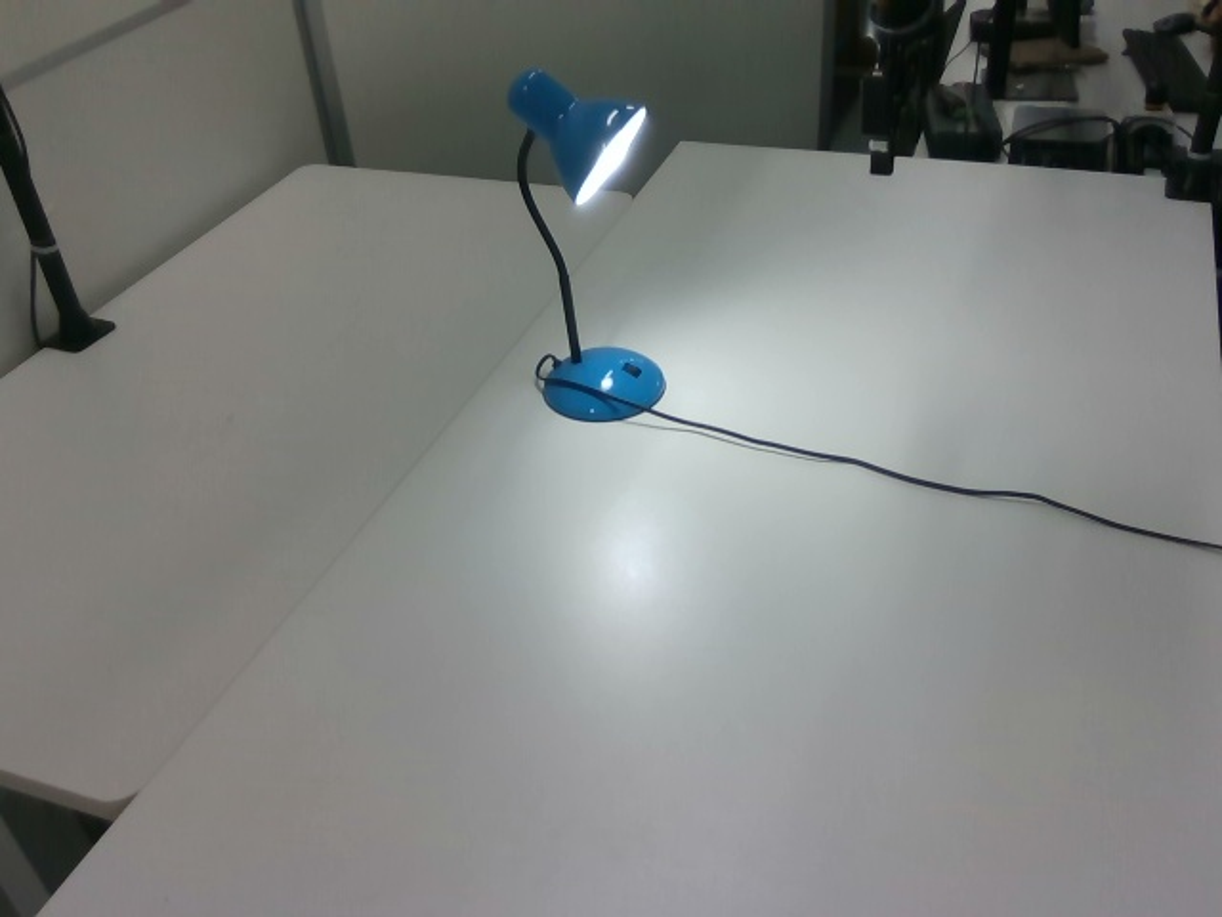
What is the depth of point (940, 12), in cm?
104.1
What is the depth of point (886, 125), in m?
1.056
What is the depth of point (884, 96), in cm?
104.0
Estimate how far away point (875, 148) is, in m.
1.093
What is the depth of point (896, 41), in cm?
104.0
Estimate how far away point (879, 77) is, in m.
1.034
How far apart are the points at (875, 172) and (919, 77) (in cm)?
9.6
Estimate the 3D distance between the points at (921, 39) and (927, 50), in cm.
8.9
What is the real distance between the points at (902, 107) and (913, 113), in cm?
7.6
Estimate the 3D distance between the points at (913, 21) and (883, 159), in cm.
12.4
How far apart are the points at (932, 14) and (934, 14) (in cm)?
0.2
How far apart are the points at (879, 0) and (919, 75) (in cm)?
9.7
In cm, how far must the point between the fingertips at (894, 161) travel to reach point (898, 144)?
3.4
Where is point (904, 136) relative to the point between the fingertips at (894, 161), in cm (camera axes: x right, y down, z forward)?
1.3, -2.9, 1.6
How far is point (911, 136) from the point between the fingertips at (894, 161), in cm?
3.6
